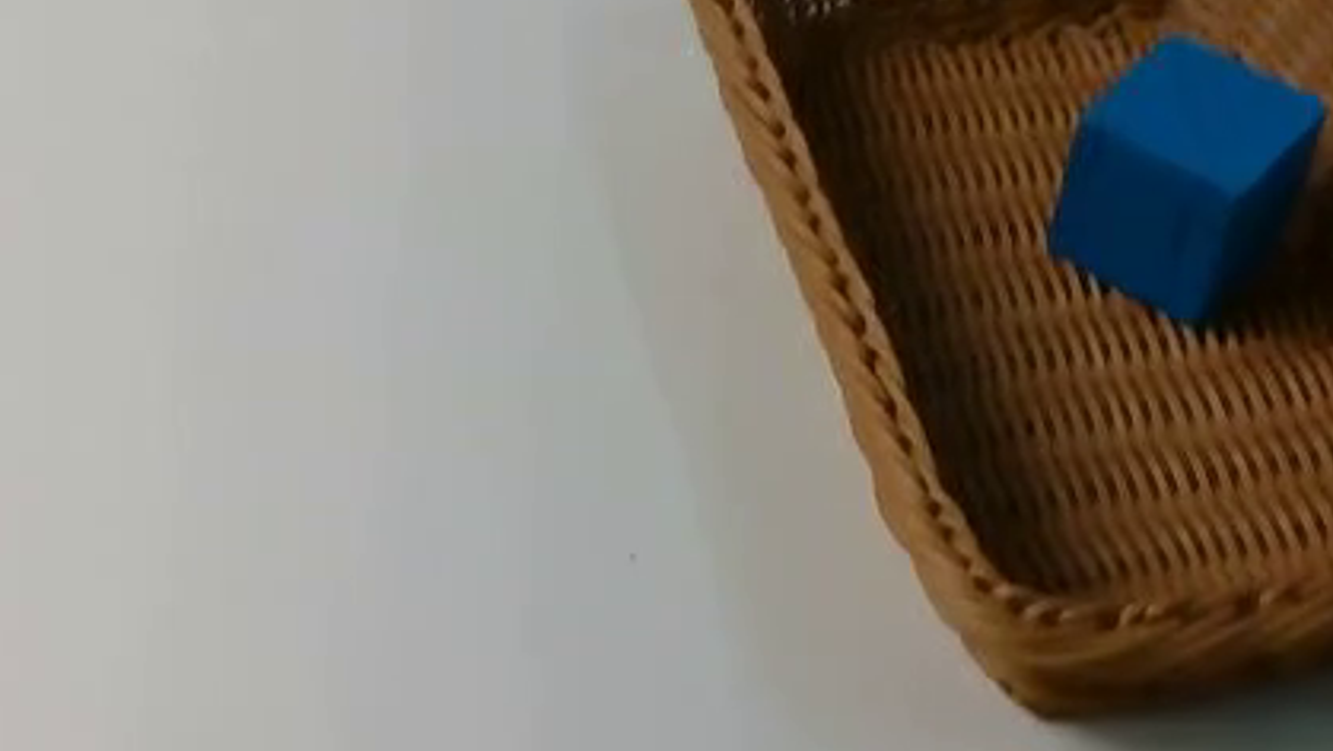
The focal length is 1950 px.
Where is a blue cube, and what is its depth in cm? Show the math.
Pixel: (1185, 170)
Opposite edges: (1126, 291), (1236, 61)
Apparent size = √((1236 - 1126)² + (291 - 61)²) = 255 px
Actual size ≈ 6.8 cm
Distance from the camera = focal length × actual size / apparent size = 1950 × 6.8 / 255 = 52.0 cm
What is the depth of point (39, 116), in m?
0.576
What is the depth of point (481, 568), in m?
0.482
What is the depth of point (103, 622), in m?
0.464
